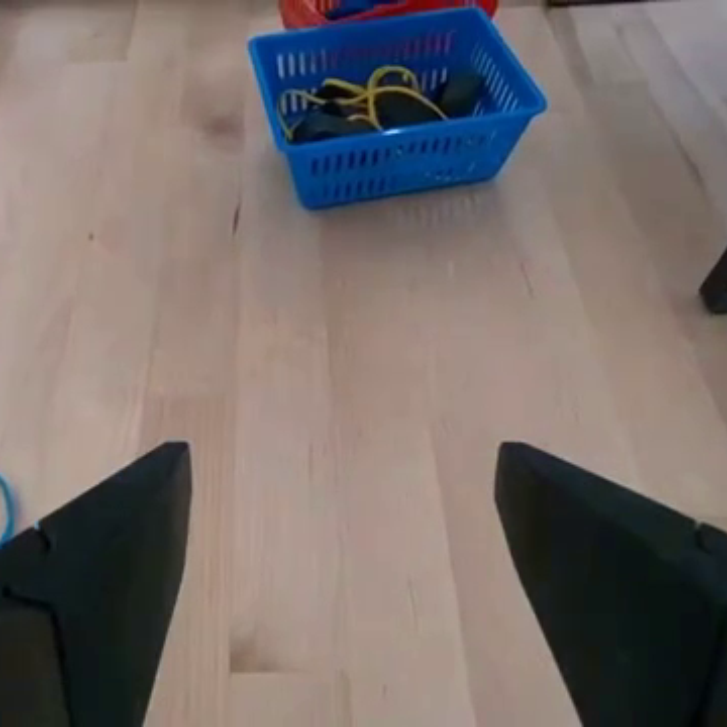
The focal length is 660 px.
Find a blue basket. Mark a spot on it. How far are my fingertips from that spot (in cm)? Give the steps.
Where the fingertips would meet: at (355, 472), depth ≈ 10.9 cm
Blue basket: at (435, 154), depth ≈ 37.6 cm
Ahead = object depth − fingertip depth = 37.6 − 10.9 = 26.7 cm
Right of the fingertips ≈ 7.2 cm
Down from the fingertips ≈ -13.7 cm
Total distance = √(ahead² + right² + down²) = √(26.7² + 7.2² + (-13.7)²) = 30.9 cm
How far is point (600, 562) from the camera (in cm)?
7.8
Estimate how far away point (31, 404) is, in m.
0.34
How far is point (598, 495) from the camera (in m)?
0.08
